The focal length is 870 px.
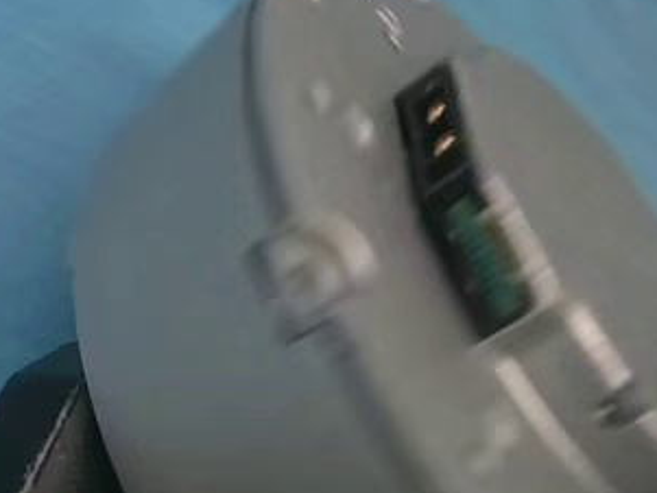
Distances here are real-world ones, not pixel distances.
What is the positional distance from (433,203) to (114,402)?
0.110 feet

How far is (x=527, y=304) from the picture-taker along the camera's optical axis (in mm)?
73

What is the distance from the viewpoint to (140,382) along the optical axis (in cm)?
7.3

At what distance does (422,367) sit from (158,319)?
0.076ft

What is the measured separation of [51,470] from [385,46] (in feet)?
0.192

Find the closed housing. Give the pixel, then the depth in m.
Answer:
[400,374], 0.064 m

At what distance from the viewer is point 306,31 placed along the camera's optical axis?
3.49 inches

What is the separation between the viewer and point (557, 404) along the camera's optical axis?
74mm

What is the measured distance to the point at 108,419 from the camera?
75 mm

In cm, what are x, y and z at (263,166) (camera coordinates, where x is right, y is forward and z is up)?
(-0.5, 7.2, 0.7)

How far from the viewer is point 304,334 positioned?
0.065 m

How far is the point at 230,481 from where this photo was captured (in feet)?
0.223

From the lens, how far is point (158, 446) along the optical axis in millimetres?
72

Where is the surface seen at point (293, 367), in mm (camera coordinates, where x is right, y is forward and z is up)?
(-3, 65, -9)
